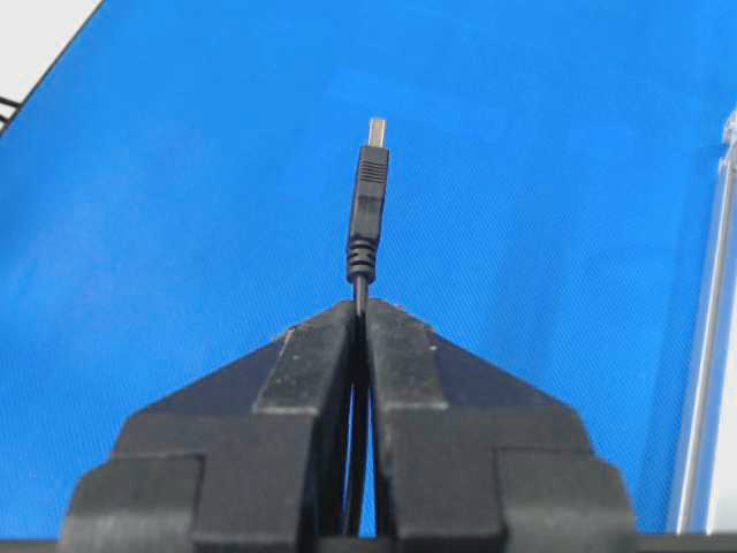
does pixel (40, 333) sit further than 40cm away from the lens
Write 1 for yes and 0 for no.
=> 0
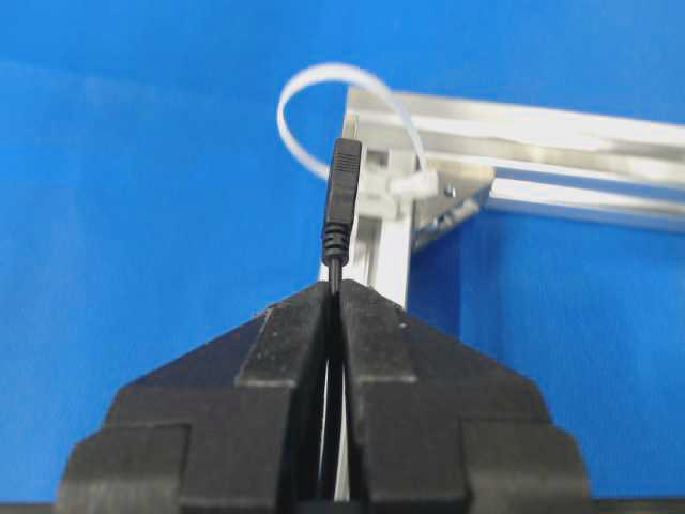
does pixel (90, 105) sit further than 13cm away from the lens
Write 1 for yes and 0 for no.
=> 1
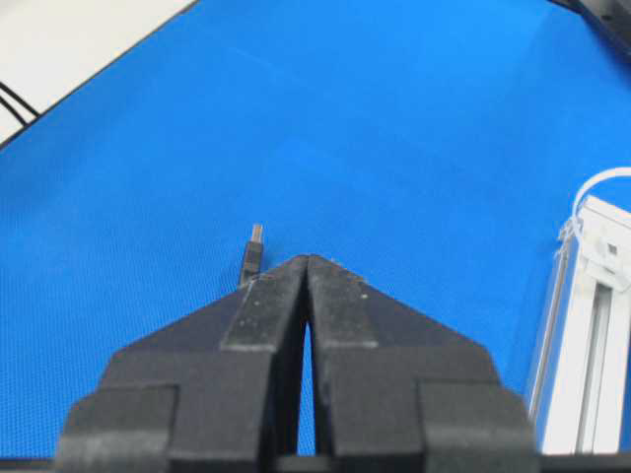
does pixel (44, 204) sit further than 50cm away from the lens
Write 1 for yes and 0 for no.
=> 0
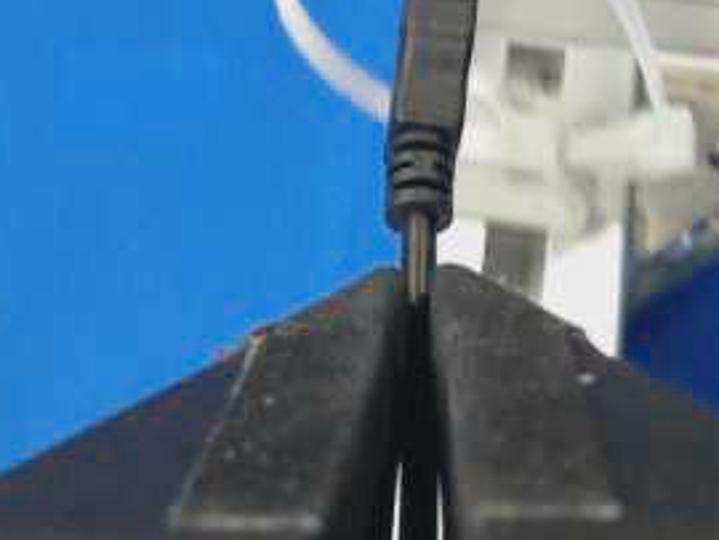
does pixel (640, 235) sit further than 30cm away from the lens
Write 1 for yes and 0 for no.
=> 0
